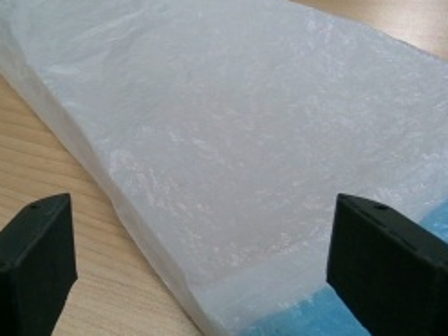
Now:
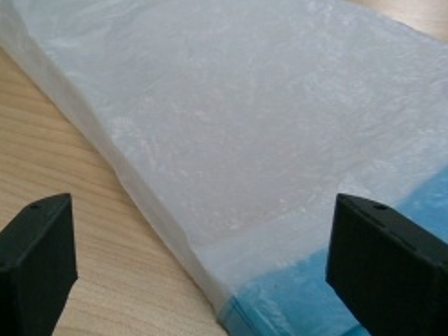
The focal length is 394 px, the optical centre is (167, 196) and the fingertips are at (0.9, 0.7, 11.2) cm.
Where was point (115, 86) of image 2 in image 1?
[113, 116]
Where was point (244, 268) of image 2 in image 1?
[245, 310]
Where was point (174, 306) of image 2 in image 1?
out of view
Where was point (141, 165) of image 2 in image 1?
[139, 200]
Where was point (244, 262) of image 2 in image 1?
[245, 304]
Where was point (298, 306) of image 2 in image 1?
out of view
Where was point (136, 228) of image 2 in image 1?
[135, 264]
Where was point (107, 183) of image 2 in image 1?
[105, 216]
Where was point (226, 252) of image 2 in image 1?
[226, 292]
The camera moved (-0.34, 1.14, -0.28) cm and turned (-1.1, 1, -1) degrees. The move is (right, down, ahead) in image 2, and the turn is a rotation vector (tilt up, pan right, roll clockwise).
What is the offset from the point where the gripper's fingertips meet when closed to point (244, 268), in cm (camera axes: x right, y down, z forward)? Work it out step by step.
Match in image 1: (245, 310)
Lens distortion: small
With the camera's turn undone = (245, 310) rotated by (1.1, -1, 1) degrees = (236, 303)
Parallax in y = 303 - 268 = 35 px
Pixels from centre = 303 - 196 = 107 px
Depth = (focal length * move down - pixels from centre * move ahead) / parallax = (394 * 1.14 - 107 * (-0.28)) / 35 = (449.16 - (-29.96)) / 35 = 479.12 / 35 = 13.7 cm
Right of the camera = (x - centre x) * depth / focal length = (244 - 167) * 13.7 / 394 = 2.7 cm
Down from the camera = (y - centre y) * depth / focal length = (268 - 196) * 13.7 / 394 = 2.5 cm
From the fingertips = (right, down, depth) - fingertips = (2.7, 2.5, 13.7) - (0.9, 0.7, 11.2) = (1.8, 1.8, 2.5) cm
If I closed now, would that point be between the fingertips? no
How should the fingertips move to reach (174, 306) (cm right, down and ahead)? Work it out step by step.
Match in image 1: out of view, so can't triangulate
Estimated depth ~ 13.8 cm
Right of the camera = (x - centre x) * depth / focal length = (174 - 167) * 13.8 / 394 = 0.2 cm
Down from the camera = (y - centre y) * depth / focal length = (306 - 196) * 13.8 / 394 = 3.9 cm
From the fingertips = (right, down, depth) - fingertips = (0.2, 3.9, 13.8) - (0.9, 0.7, 11.2) = (-0.7, 3.2, 2.6) cm
If I closed now, would that point be between the fingertips? no
